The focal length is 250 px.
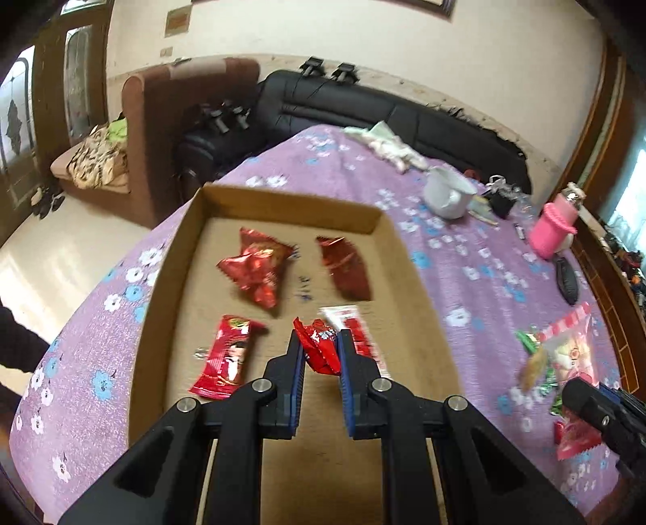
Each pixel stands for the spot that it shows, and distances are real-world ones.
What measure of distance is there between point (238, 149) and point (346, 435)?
128.9 centimetres

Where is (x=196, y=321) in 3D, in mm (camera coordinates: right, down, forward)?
(-97, 39, 171)

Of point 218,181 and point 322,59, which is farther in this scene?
point 322,59

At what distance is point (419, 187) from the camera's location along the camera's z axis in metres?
0.435

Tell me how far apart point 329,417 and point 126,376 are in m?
0.149

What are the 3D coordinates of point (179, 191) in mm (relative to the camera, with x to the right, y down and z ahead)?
(-803, -454, 1187)

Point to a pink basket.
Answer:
[551, 228]

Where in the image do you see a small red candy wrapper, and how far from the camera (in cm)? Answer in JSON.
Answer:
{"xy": [321, 349], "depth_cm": 10.9}

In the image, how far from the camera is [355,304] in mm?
217

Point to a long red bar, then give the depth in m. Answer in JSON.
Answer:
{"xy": [226, 358], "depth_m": 0.143}

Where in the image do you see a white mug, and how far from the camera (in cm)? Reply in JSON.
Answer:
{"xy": [448, 194], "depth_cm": 32.9}

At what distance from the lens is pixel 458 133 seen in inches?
44.61

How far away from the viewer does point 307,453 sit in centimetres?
12.7

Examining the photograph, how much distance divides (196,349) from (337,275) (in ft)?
0.409

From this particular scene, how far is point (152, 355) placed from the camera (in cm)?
12.5

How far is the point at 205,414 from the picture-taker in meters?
0.067

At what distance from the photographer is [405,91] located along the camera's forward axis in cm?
120.8

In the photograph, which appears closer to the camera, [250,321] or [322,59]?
[250,321]

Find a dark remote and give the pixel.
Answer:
(567, 279)

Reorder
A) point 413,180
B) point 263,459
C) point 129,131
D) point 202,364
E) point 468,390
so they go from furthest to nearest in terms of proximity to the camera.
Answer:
point 129,131, point 413,180, point 468,390, point 202,364, point 263,459

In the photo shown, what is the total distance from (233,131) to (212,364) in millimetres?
1308

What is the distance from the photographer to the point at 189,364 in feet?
0.485

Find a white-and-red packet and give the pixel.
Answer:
[355, 327]
